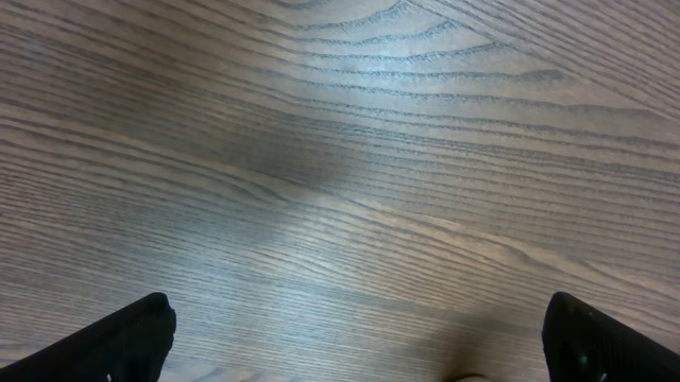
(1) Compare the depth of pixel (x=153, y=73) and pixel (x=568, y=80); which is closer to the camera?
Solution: pixel (x=153, y=73)
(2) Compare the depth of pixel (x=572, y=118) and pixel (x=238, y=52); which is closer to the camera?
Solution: pixel (x=238, y=52)
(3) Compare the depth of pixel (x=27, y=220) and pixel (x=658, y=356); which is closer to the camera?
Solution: pixel (x=658, y=356)
